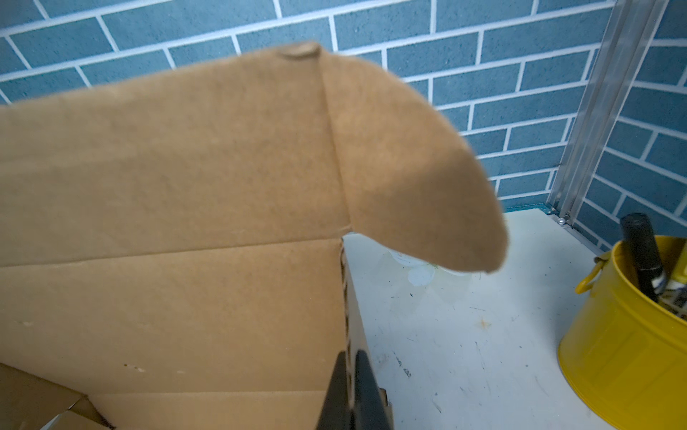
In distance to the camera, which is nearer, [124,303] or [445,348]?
[124,303]

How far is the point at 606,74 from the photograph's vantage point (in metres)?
0.332

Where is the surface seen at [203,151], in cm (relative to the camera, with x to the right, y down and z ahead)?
(-3.8, -1.8, 6.2)

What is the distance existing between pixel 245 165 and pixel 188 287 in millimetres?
77

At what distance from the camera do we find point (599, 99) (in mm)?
347

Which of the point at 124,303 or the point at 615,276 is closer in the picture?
the point at 124,303

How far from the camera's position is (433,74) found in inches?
13.39

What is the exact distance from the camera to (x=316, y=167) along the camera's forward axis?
64 millimetres

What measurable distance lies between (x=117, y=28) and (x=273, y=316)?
41.4cm

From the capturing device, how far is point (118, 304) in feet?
0.401

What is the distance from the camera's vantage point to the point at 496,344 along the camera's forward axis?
0.258 m

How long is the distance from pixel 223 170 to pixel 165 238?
44mm

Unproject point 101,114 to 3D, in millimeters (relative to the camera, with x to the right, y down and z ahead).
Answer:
(-60, -25, 58)

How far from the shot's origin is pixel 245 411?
20.1 cm

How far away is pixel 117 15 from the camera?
0.974ft

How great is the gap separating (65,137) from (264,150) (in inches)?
2.01

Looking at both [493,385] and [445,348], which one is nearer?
[493,385]
